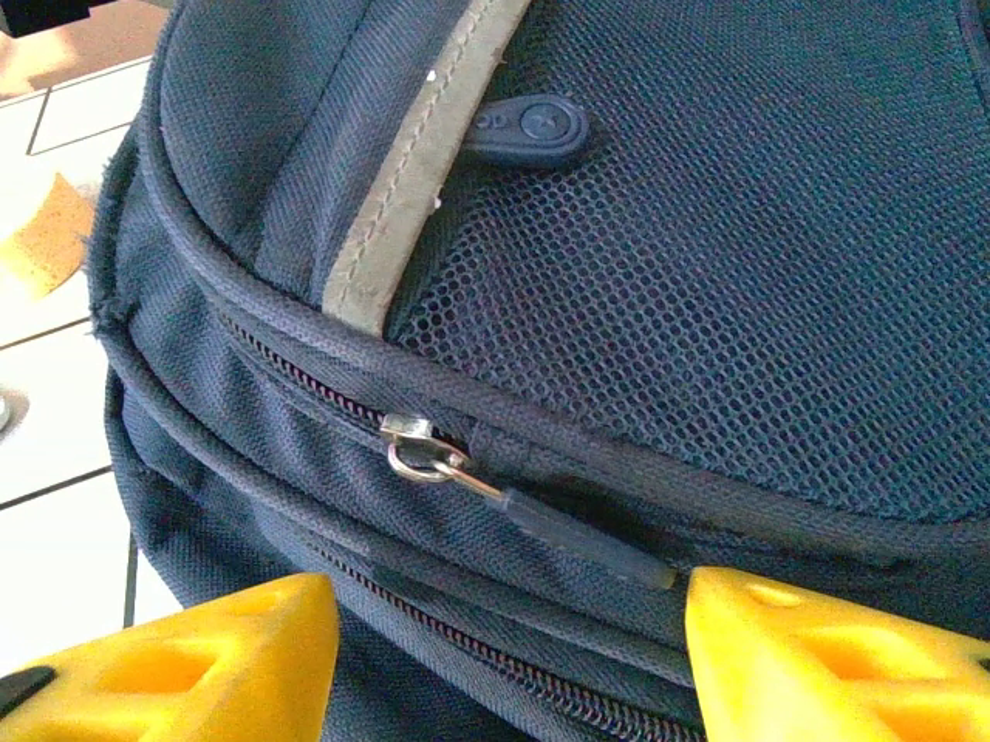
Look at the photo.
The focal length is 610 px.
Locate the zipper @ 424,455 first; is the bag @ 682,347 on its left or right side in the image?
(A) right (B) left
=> (A)
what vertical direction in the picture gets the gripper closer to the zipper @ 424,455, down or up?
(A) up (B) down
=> (A)
